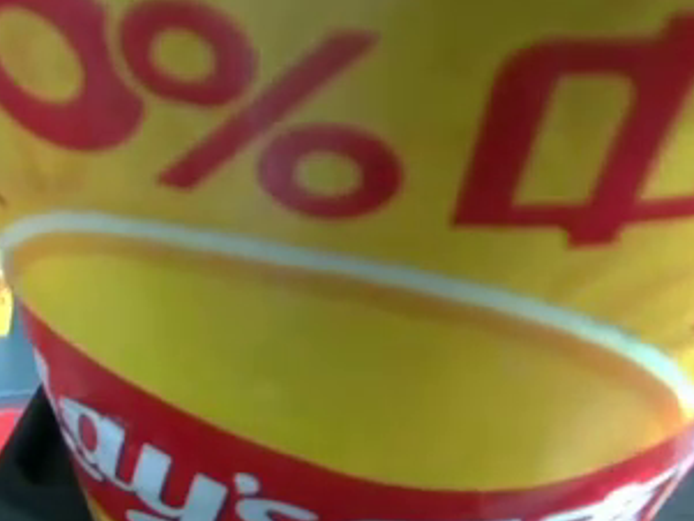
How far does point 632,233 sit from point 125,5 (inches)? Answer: 1.2 inches.
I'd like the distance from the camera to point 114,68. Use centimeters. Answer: 3.9 centimeters.
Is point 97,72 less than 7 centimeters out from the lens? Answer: Yes.
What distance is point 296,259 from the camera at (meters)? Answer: 0.044 meters.
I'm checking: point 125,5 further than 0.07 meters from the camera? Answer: No.
